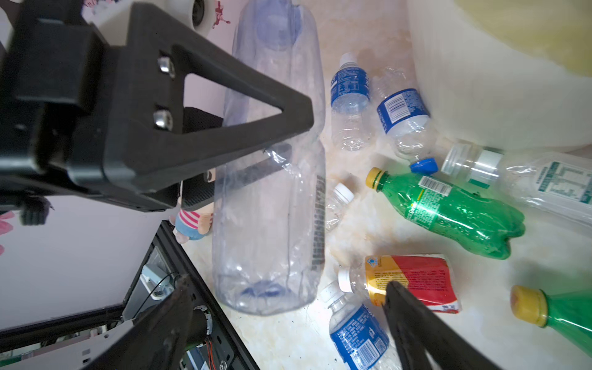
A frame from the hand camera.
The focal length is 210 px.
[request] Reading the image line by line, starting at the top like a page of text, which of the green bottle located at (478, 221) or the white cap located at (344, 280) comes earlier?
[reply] The green bottle
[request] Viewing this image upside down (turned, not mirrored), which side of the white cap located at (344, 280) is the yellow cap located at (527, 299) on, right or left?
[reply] Left
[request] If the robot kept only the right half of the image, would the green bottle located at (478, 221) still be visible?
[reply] Yes
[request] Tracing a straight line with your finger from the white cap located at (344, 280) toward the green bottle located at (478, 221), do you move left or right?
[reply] Right
